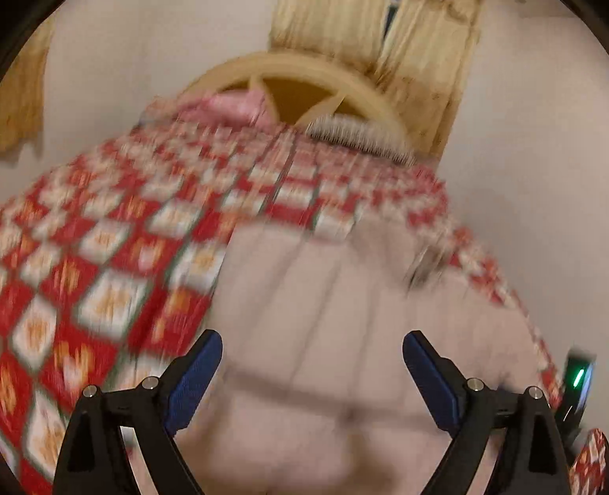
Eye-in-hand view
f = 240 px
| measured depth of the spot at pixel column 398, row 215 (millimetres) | 612 |
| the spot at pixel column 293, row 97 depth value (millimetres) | 1395 |
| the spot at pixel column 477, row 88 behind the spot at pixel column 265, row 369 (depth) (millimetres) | 1017 |
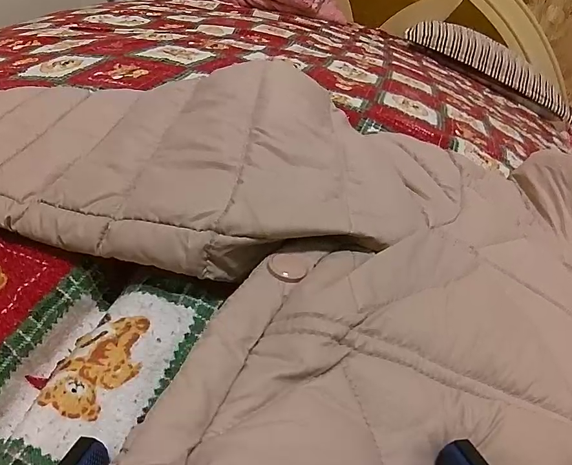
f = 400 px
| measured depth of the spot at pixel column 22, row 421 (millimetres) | 94 |
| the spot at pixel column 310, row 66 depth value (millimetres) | 510 |
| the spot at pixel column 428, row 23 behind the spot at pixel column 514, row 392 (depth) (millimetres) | 1005 |
